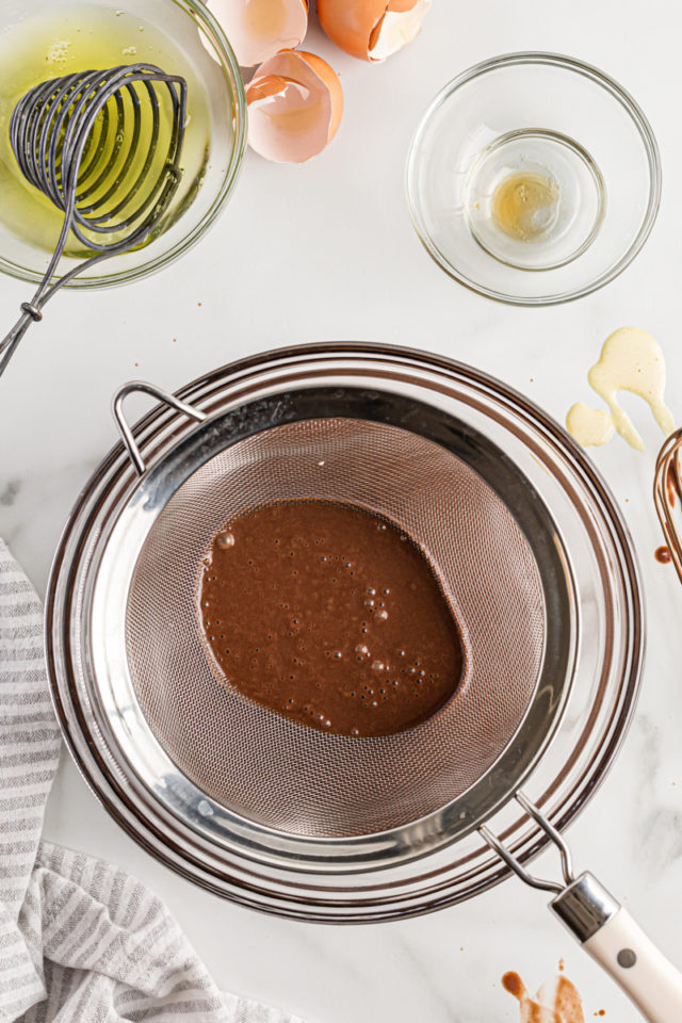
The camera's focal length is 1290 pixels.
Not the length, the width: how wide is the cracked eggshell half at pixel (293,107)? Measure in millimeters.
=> Roughly 43 mm.
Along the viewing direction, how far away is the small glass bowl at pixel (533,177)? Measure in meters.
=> It's roughly 0.527 m from the lens.
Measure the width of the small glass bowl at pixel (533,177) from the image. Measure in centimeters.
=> 10.1 cm wide.
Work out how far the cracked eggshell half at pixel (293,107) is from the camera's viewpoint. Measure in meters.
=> It's about 0.500 m away.
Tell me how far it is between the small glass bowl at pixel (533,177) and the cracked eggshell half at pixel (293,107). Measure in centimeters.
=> Estimated: 10.2 cm.
